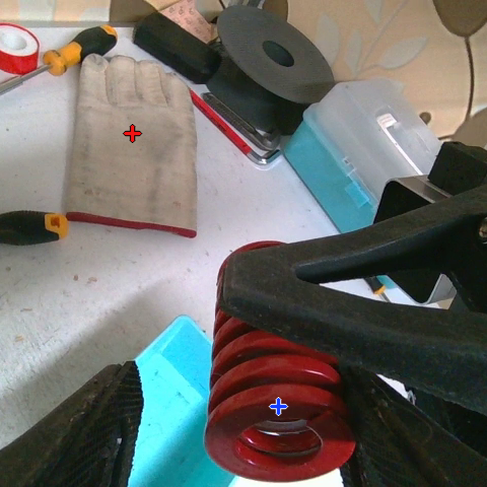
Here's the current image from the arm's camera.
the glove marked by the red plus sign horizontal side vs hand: left
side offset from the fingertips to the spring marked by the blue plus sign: 0.008 m right
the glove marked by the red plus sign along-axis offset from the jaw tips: 0.377 m
